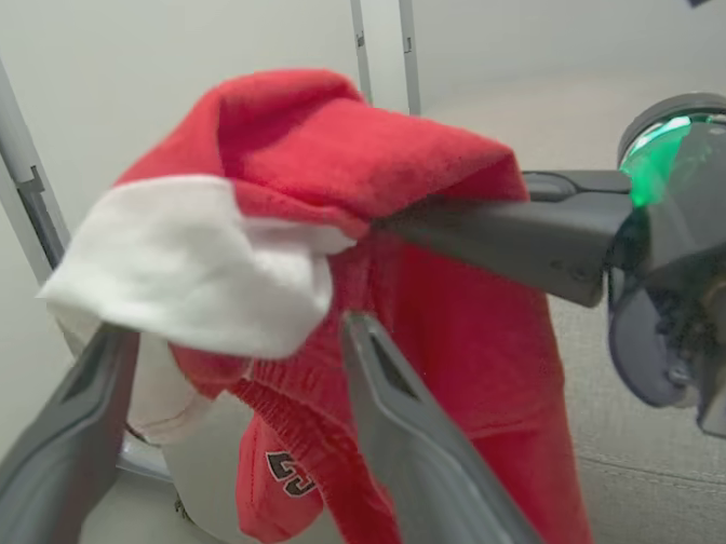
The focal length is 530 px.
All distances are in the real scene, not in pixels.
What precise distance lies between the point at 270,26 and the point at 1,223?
731mm

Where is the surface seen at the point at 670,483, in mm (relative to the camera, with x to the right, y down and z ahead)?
(171, 120, 328)

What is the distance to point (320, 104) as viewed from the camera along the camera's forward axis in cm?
14.2

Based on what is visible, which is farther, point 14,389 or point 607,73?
point 607,73

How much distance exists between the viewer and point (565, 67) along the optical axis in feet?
4.14

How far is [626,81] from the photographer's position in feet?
3.46

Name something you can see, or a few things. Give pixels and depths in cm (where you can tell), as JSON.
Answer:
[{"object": "hanging fabric", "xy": [480, 351], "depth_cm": 17.8}, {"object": "white cuff", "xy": [201, 264]}]

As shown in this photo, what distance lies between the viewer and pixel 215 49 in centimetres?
92.8

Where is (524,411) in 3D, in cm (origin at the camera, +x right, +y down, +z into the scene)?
(5.0, 4.4, 17.9)

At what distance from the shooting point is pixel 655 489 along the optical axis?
330 mm

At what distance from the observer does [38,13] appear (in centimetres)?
59.8

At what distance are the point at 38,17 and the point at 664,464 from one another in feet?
2.51

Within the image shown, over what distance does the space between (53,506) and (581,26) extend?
4.458 ft

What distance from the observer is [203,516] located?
1.784 feet

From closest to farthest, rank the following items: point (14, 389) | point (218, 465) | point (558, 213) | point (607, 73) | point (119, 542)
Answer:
point (558, 213) < point (218, 465) < point (14, 389) < point (119, 542) < point (607, 73)

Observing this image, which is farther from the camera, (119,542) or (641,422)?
(119,542)

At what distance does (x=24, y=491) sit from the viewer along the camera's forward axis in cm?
6.0

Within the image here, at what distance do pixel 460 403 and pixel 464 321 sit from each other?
26 millimetres
